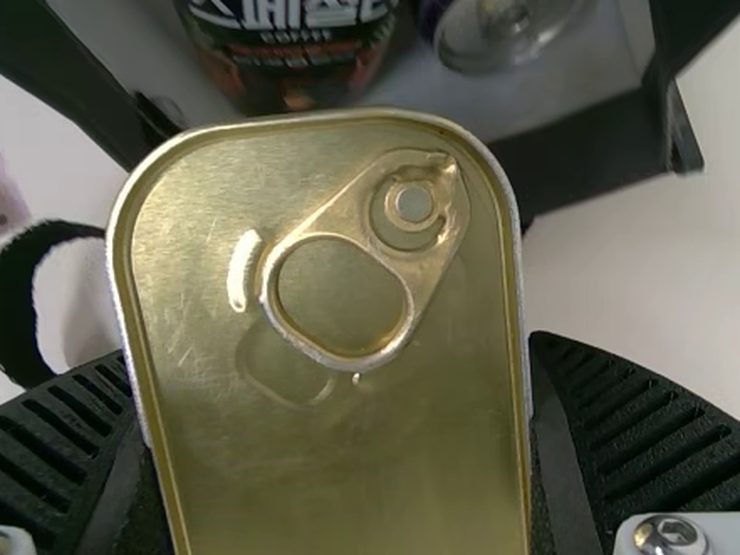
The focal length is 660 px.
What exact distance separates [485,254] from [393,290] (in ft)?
0.045

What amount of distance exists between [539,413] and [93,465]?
0.195ft

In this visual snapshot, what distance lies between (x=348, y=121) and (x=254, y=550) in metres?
0.061

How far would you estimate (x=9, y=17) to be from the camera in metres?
0.130

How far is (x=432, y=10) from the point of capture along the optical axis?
20.1cm

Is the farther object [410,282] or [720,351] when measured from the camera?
[720,351]

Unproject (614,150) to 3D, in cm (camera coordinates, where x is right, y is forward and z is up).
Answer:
(7.9, 20.9, 4.1)

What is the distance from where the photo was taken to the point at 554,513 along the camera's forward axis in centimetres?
7.3

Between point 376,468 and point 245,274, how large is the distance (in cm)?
3.3

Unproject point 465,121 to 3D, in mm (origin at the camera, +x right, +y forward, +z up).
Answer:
(35, 241, 57)

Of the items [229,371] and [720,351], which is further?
[720,351]

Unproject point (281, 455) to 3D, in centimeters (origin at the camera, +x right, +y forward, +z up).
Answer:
(-1.2, 9.2, -2.5)

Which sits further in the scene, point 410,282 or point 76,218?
point 76,218

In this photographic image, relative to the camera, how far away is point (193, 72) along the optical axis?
20.0 centimetres

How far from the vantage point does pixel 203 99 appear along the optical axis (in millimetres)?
206

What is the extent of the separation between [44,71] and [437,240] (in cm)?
9.6

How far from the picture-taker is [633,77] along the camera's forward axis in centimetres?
20.4

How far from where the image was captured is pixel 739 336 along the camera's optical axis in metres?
0.247

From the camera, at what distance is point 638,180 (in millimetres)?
205

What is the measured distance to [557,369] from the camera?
0.100 metres

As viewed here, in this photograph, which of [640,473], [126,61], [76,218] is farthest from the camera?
[76,218]

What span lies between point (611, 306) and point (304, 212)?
0.186 m

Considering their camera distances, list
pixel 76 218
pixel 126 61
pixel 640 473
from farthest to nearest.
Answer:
pixel 76 218
pixel 126 61
pixel 640 473
